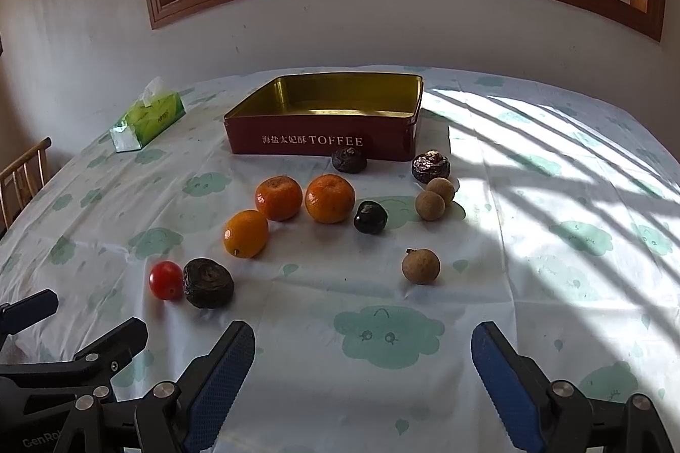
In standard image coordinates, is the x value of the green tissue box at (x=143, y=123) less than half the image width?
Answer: yes
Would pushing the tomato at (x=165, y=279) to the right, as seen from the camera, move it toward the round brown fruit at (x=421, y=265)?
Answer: yes
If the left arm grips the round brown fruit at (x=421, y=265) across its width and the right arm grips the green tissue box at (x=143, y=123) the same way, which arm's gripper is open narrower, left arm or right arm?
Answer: left arm
